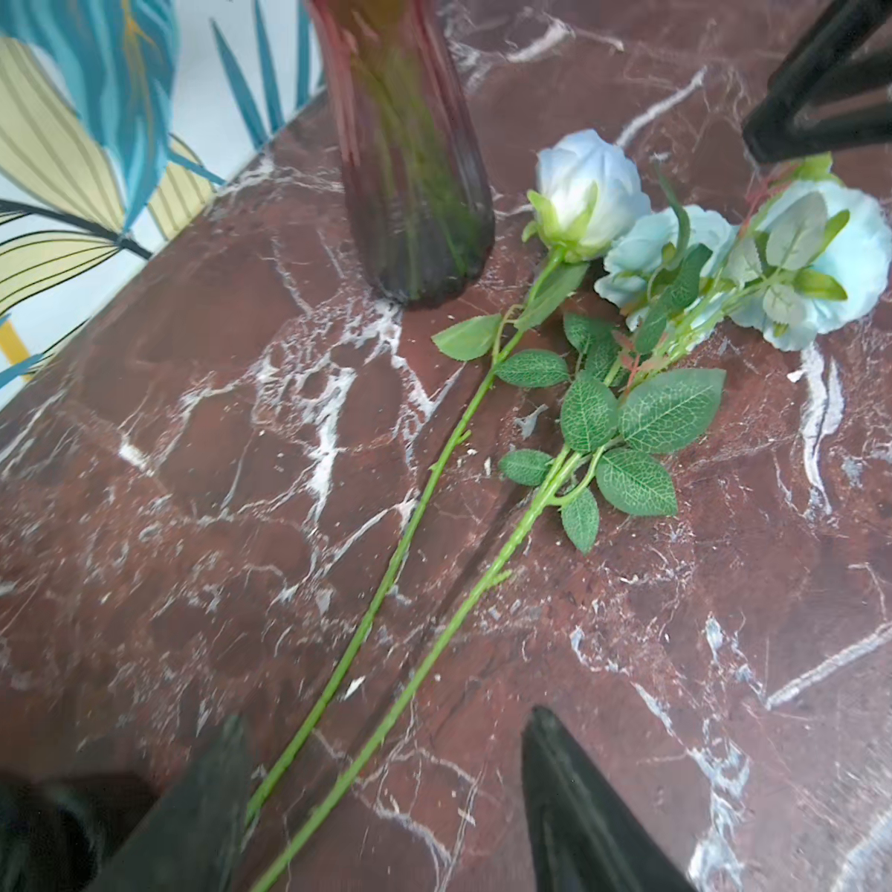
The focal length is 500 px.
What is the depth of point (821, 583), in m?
0.245
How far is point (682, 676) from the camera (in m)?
0.243
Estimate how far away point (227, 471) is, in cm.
36.4
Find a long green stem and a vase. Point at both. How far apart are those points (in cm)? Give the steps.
Long green stem: pixel (567, 459), depth ≈ 27.3 cm
Vase: pixel (413, 172), depth ≈ 29.7 cm
Difference across the image ≈ 17.9 cm
Depth difference = 29.7 - 27.3 = 2.4 cm
Distance = √(difference across the image² + depth difference²) = √(17.9² + 2.4²) = 18.1 cm
